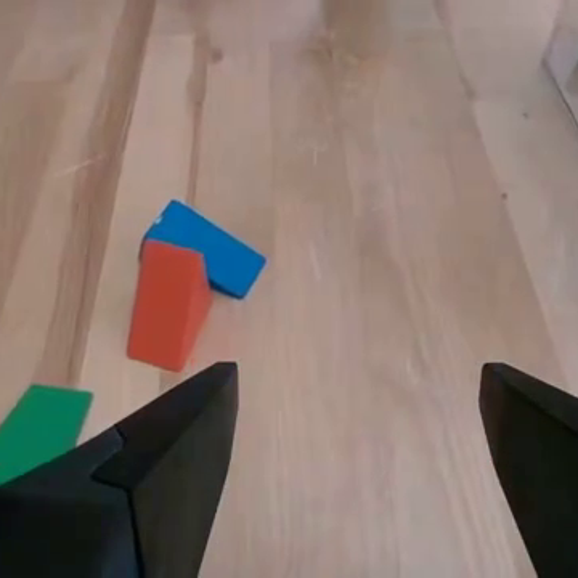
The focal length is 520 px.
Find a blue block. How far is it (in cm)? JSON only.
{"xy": [183, 230], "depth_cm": 26.5}
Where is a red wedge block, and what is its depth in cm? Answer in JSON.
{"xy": [172, 291], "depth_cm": 24.1}
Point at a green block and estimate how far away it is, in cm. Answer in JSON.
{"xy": [40, 427], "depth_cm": 22.4}
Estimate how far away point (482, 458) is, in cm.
22.8
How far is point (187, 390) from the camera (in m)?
0.090
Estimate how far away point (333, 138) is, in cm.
33.9
